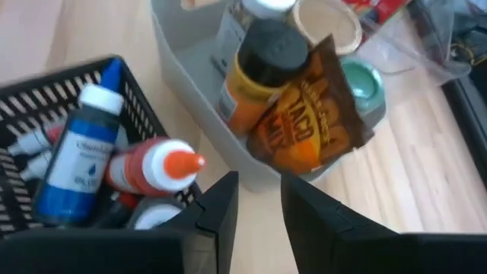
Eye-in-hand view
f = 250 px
Q1. Suppose someone pokes the black basket seen at <38, 101> so it slides left in the picture; does it go toward the centre or away from the centre of the frame?
A1. Away from the centre

Q2. Rotate the picture 90 degrees anticlockwise: which edge, bottom or top, is the black basket seen at <38, 101> now closer to?
A2. Bottom

Q3. If the white cap seen at <99, 97> slid sideways at a constant speed, which way, right or left, would get it out of the photo sooner?
A3. Left

